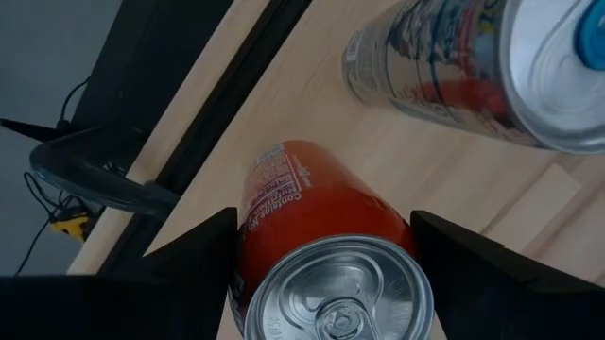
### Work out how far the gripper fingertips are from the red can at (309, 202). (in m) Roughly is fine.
0.03 m

